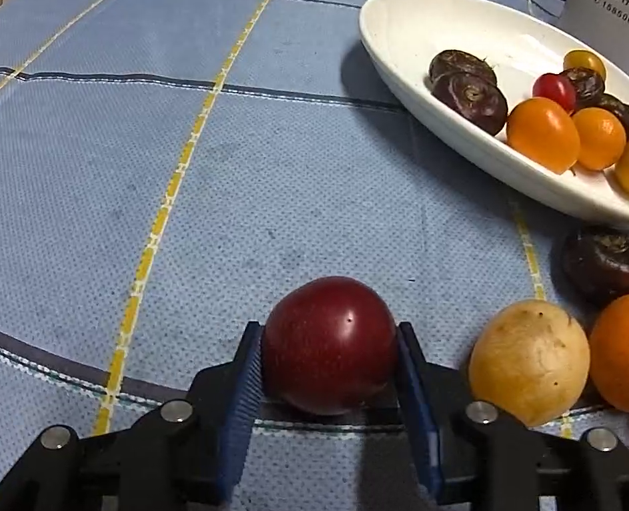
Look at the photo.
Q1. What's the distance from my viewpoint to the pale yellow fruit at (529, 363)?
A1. approximately 10.5 centimetres

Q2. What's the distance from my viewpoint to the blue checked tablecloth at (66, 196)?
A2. approximately 15.7 centimetres

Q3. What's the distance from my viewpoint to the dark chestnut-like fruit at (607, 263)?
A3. approximately 13.3 centimetres

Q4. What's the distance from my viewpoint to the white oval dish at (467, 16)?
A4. approximately 28.3 centimetres

